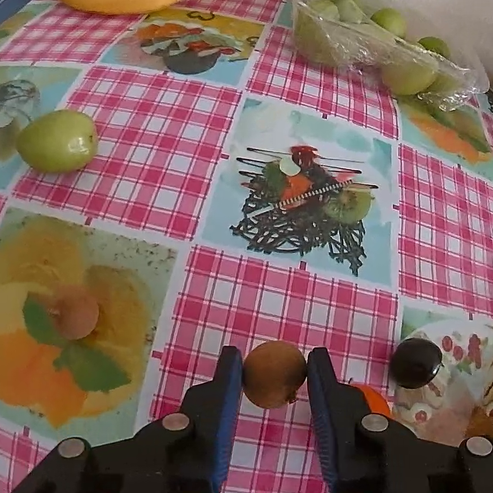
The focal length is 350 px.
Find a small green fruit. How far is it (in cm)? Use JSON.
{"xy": [61, 141], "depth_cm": 15.5}
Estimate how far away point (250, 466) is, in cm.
14.7
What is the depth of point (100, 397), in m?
0.143
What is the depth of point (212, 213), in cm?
19.1
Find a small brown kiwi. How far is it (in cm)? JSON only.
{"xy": [275, 365], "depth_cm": 12.1}
